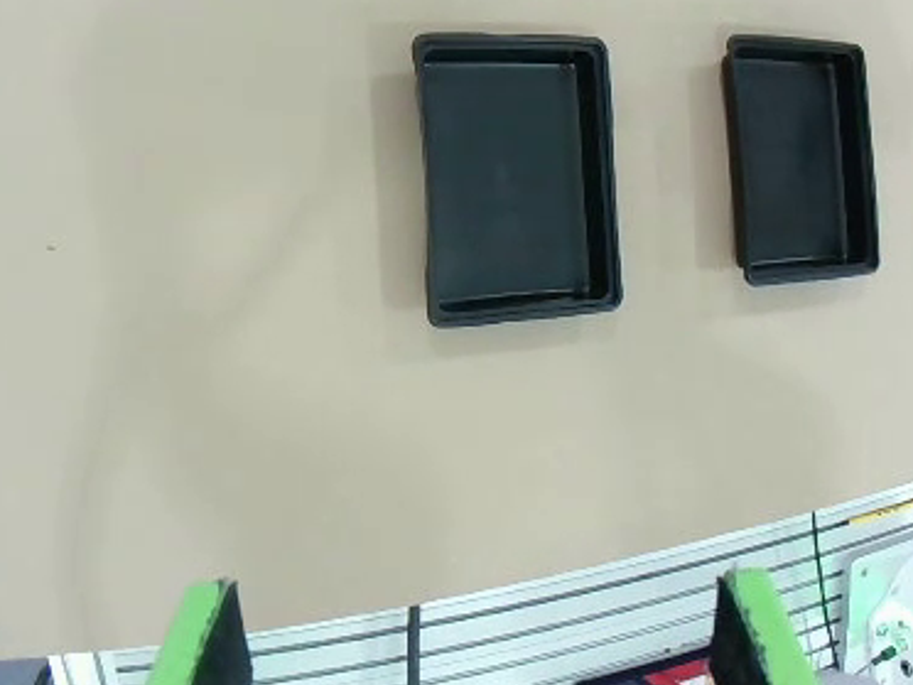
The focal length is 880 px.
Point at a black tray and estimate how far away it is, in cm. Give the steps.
Position in the image: (514, 109)
Opposite edges: (509, 38), (525, 317)
Size in the image = sqrt((525 - 509)^2 + (317 - 38)^2) = 279 px
Physical size: about 18.9 cm
Depth = focal length * physical size / size in the image = 880 * 18.9 / 279 = 59.6 cm
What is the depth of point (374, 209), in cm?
57.8
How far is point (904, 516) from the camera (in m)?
0.926
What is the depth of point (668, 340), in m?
0.657
